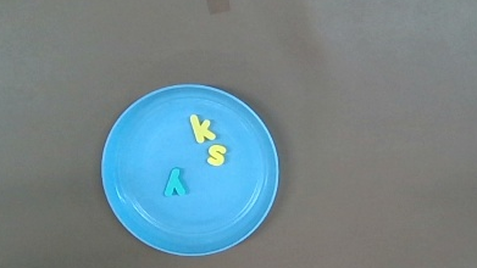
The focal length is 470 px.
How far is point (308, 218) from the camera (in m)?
0.582
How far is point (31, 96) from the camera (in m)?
0.526
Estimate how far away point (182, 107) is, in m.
0.537
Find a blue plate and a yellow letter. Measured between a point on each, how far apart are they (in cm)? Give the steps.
Blue plate: pixel (189, 197), depth ≈ 55.7 cm
Yellow letter: pixel (217, 151), depth ≈ 54.8 cm
Gap across the image ≈ 6.4 cm
Depth gap = 55.7 − 54.8 = 0.9 cm
Distance = √(gap across the image² + depth gap²) = √(6.4² + 0.9²) = 6.5 cm
